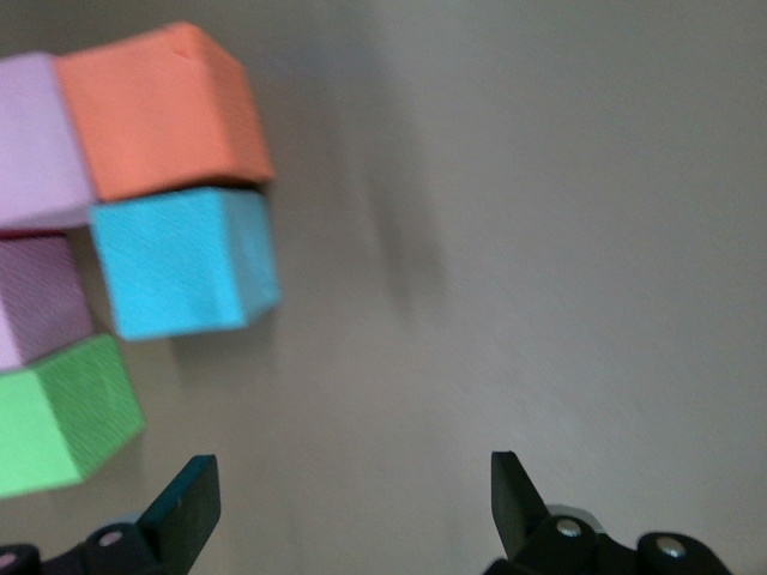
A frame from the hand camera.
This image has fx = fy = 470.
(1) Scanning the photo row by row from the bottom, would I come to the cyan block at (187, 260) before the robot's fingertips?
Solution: No.
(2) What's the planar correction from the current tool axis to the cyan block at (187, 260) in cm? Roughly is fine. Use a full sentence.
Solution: To aim the arm at the cyan block at (187, 260), jog it 7 cm left and 7 cm up.
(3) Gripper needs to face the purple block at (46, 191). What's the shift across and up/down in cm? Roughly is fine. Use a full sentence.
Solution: Depth aside, aligning with the purple block at (46, 191) needs a move of 13 cm left and 10 cm up.
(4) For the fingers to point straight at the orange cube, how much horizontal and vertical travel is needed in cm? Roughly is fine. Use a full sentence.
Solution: The alignment correction needed for the orange cube in the gripper's frame is 8 cm left and 13 cm up.
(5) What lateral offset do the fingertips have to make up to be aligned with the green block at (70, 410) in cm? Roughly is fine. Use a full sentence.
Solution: The TCP must translate sideways to align with the green block at (70, 410), by 14 cm left.
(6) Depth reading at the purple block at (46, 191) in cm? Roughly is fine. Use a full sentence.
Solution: Looking through the camera, the purple block at (46, 191) is about 20 cm away.
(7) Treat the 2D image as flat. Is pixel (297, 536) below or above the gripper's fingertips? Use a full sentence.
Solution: In the 2D image, pixel (297, 536) is below the gripper's fingertips.
